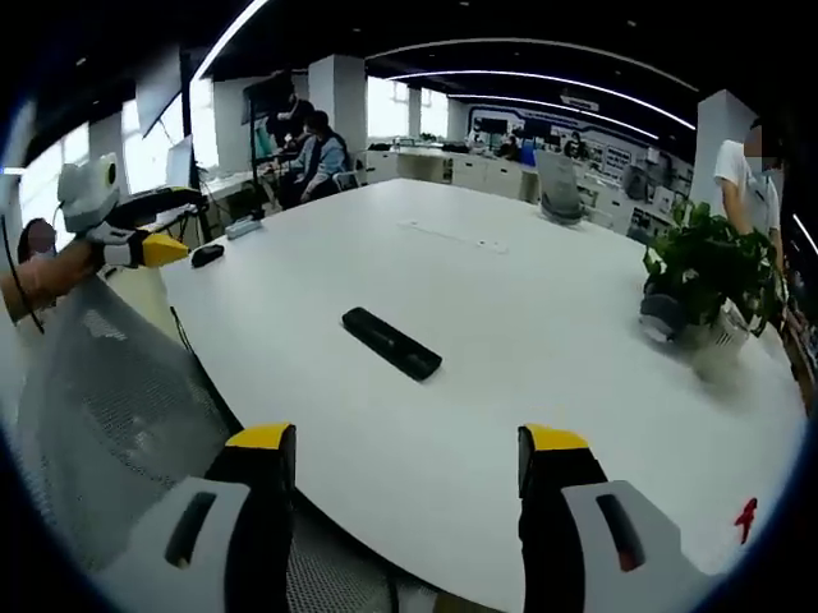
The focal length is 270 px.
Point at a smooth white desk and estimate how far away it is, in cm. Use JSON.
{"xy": [511, 307], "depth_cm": 40.8}
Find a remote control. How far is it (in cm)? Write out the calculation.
Pixel: (391, 344)
Edges: (381, 356), (398, 329)
Size in pixels = √((398 − 381)² + (356 − 329)²) = 32 px
Actual size ≈ 4.1 cm
Distance from the camera = focal length × actual size ÷ size in pixels = 270 × 4.1 ÷ 32 = 34.6 cm
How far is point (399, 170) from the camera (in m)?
2.962
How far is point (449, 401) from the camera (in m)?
0.273
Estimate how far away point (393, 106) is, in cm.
421.6
